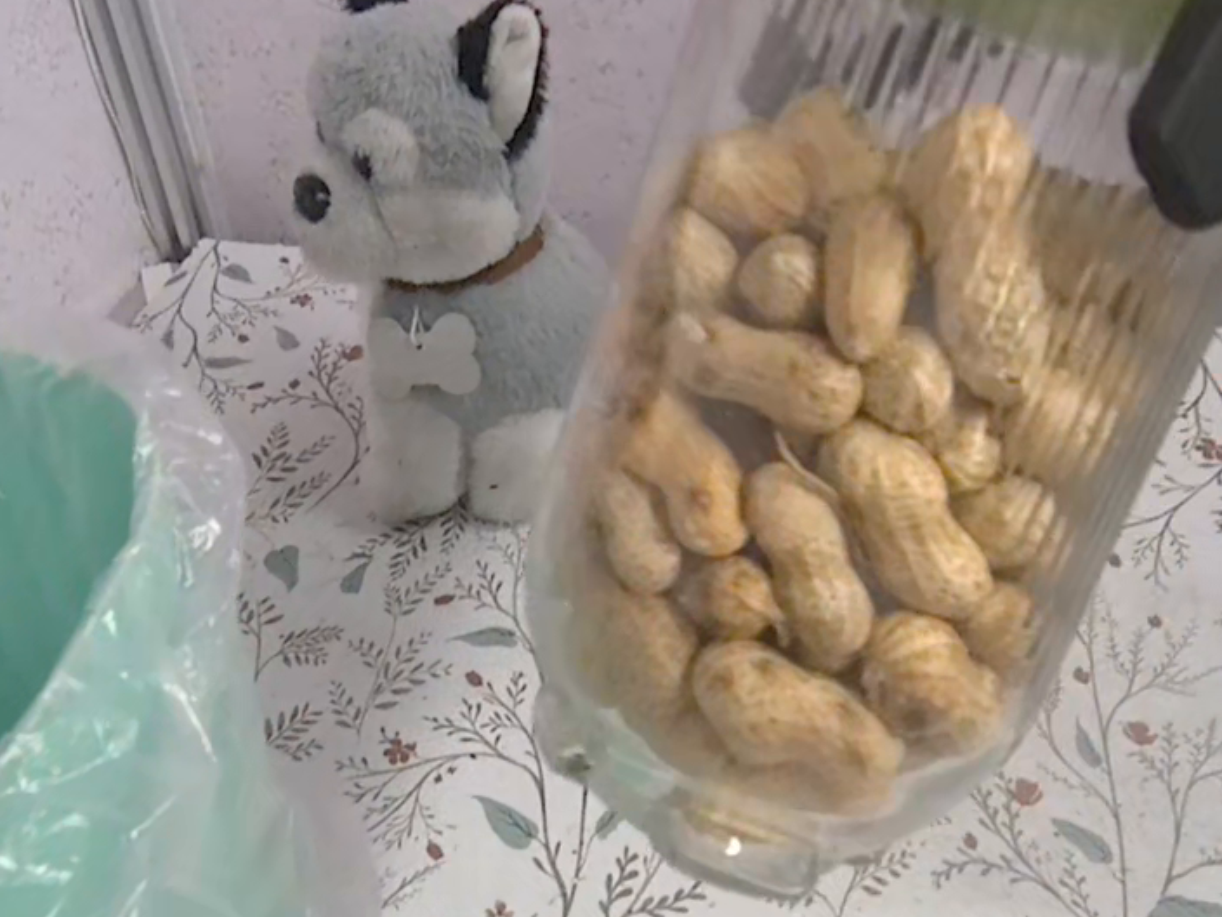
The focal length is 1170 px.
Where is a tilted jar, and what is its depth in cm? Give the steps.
Location: (771, 804)
Endpoints: (646, 194), (1199, 362)
Apparent size = sqrt((1199 - 646)^2 + (362 - 194)^2) = 578 px
True size: about 7.4 cm
Depth = focal length * true size / apparent size = 1170 * 7.4 / 578 = 15.0 cm
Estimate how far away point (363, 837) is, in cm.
47.0
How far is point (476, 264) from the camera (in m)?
0.500
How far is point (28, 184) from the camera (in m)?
0.739
